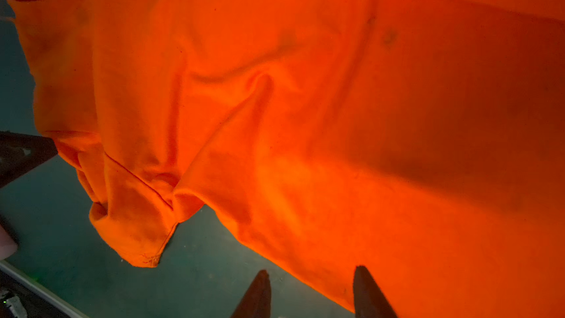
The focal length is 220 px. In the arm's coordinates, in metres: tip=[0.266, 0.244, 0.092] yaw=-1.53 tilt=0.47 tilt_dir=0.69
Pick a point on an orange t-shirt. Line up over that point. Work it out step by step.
Orange t-shirt: pixel (388, 118)
Going straight down, the gripper lands at: (333, 219)
Gap right in the picture ≈ 0.036 m
Gap up in the picture ≈ 0.070 m
Picture right, in the arm's axes = (cos(yaw), sin(yaw)) = (cos(-1.53), sin(-1.53)) = (0.041, -0.999)
Picture up, in the arm's axes = (-sin(yaw), cos(yaw)) = (0.999, 0.041)
Move = gap right × picture right + gap up × picture up = 0.036 × (0.041, -0.999) + 0.070 × (0.999, 0.041) = (0.071, -0.033) m
Goal = tip + move = (0.266, 0.244) + (0.071, -0.033) = (0.337, 0.211) m
Length of the move = √(0.071² + (-0.033)²) = 0.078 m
Lined up to begin with (within 0.02 m)? 0.078 ≥ 0.02, so no
